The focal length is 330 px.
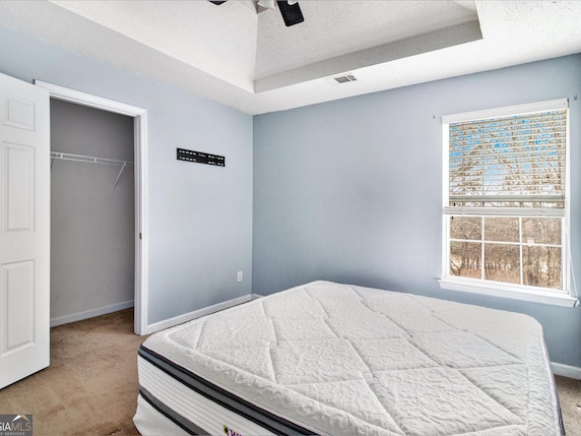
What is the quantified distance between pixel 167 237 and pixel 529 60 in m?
3.47

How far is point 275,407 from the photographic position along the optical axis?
1189mm

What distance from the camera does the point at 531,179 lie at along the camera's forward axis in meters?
2.58

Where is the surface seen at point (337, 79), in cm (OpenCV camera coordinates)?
(43, -126, 300)

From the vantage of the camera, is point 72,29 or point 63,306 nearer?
point 72,29

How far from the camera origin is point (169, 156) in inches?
129

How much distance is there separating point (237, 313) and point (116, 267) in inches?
101

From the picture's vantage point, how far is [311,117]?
3.74 meters

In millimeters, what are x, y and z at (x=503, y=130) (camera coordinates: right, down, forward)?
(1735, -713, 2667)

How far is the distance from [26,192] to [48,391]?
4.36 ft

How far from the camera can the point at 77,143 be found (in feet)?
11.7

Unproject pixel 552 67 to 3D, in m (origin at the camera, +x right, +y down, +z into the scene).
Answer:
(1.98, -1.14, 2.47)

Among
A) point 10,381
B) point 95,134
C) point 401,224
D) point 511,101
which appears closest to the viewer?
point 10,381

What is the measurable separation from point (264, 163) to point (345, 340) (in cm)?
285

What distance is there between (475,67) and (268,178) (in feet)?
7.89

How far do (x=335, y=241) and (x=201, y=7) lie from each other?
2.45 metres

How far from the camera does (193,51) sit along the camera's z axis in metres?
2.76

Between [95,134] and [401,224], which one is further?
[95,134]

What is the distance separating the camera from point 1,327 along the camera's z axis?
2.13m

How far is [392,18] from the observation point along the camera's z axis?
8.04 ft

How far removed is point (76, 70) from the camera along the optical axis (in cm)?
259

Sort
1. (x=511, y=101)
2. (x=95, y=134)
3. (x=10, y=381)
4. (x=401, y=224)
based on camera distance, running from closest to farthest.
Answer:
(x=10, y=381) → (x=511, y=101) → (x=401, y=224) → (x=95, y=134)
